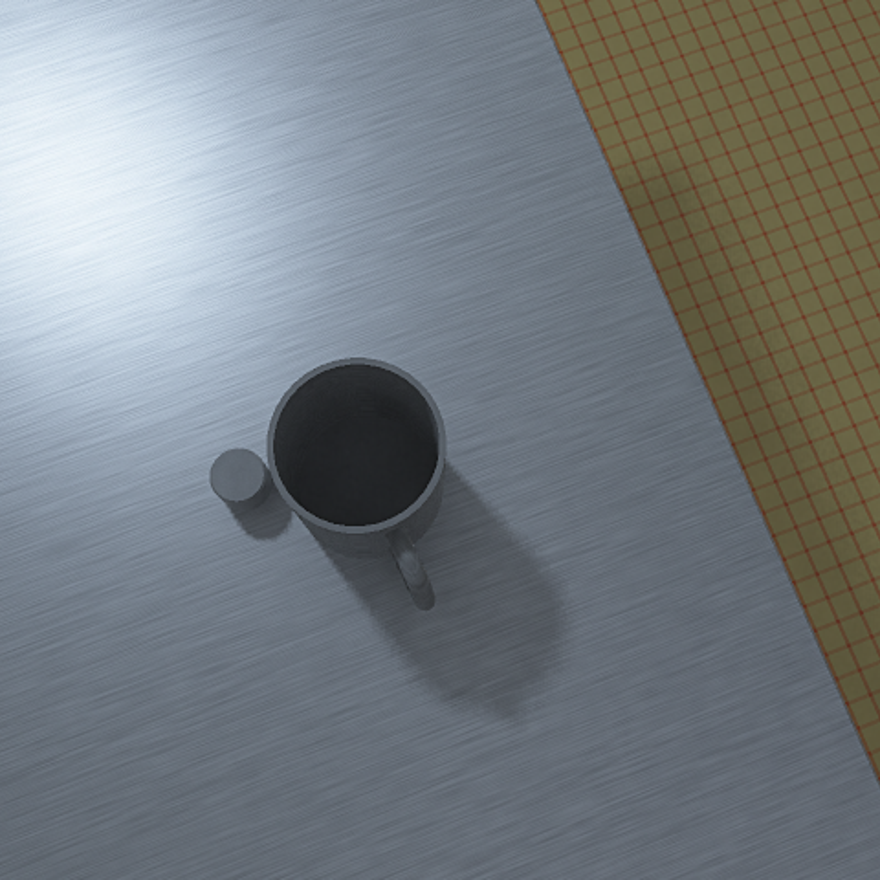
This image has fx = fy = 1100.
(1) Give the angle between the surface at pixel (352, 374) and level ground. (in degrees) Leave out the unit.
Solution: 90
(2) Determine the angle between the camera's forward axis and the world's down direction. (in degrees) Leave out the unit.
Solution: 13
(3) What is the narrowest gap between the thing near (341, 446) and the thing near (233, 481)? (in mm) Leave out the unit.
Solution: 11
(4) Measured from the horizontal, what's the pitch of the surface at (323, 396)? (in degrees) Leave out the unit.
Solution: 90
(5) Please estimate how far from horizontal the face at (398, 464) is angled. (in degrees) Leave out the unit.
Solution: 0
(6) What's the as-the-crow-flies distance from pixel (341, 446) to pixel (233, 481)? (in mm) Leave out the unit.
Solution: 61
